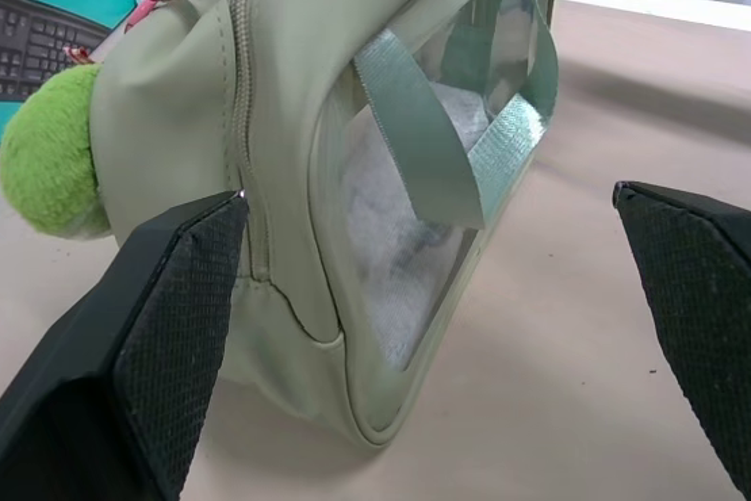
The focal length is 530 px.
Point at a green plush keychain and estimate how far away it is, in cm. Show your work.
Location: (48, 165)
Edges: (46, 82), (57, 236)
Span in pixels = sqrt((57 - 46)^2 + (236 - 82)^2) = 154 px
Actual span: about 4.5 cm
Distance = focal length * actual span / span in pixels = 530 * 4.5 / 154 = 15.5 cm
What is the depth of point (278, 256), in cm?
15.3
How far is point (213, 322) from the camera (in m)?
0.081
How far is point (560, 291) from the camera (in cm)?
26.2
